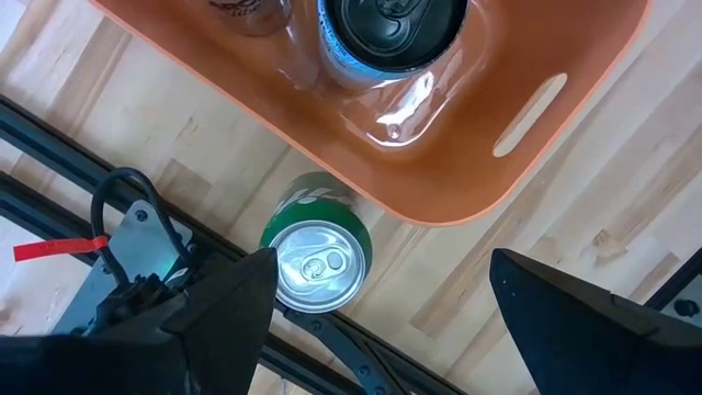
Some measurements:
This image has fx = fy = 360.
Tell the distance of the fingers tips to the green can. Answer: 0.082m
